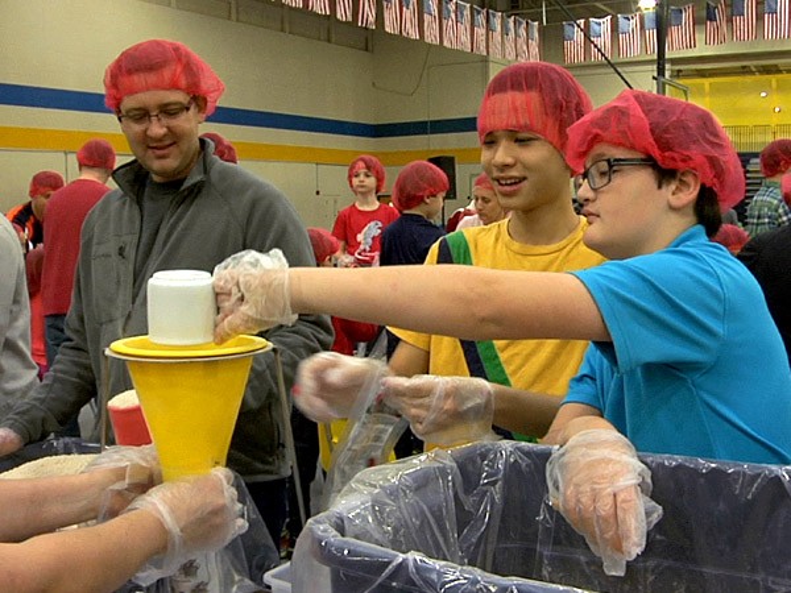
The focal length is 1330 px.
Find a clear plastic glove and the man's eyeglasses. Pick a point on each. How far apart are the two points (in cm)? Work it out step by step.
Clear plastic glove: pixel (604, 494), depth ≈ 184.3 cm
Man's eyeglasses: pixel (607, 169), depth ≈ 214.1 cm
Gap across the image ≈ 48.2 cm
Depth gap = 214.1 − 184.3 = 29.8 cm
Total distance = √(gap across the image² + depth gap²) = √(48.2² + 29.8²) = 56.7 cm
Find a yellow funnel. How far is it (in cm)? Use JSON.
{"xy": [189, 397], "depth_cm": 191.3}
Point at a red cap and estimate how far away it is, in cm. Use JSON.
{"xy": [663, 140], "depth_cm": 211.2}
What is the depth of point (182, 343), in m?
1.90
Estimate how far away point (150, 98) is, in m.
2.72
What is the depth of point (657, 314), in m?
1.91
